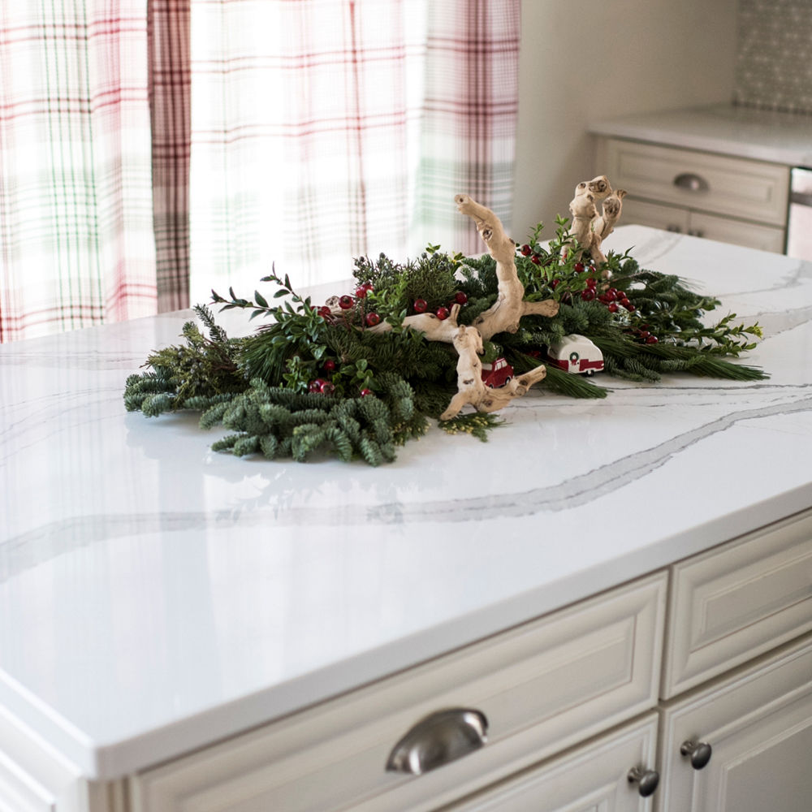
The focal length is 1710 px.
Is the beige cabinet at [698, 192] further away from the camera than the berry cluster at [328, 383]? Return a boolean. True
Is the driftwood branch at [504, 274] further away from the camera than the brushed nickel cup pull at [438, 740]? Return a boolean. True
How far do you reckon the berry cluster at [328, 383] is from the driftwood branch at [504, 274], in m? 0.26
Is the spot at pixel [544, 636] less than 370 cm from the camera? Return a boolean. True
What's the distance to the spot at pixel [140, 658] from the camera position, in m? 1.50
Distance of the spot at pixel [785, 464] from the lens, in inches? 73
